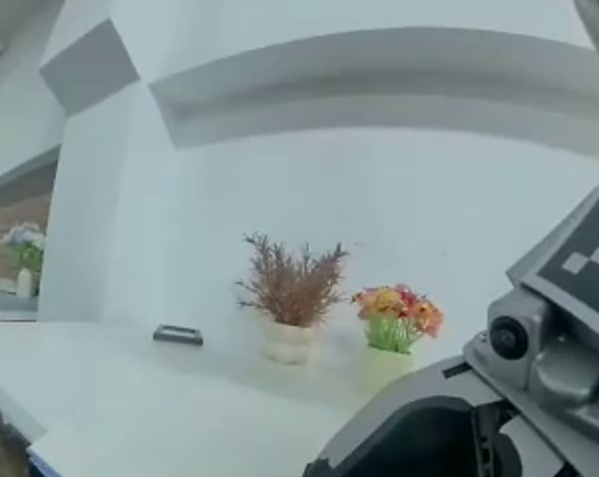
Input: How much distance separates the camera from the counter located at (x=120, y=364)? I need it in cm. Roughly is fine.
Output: 34cm
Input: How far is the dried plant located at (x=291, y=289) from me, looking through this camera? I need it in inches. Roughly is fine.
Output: 25in
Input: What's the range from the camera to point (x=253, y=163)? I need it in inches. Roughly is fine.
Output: 33in
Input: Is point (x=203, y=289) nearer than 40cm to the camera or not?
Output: no
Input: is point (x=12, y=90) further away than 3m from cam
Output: no
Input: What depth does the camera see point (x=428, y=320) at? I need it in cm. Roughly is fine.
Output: 50cm
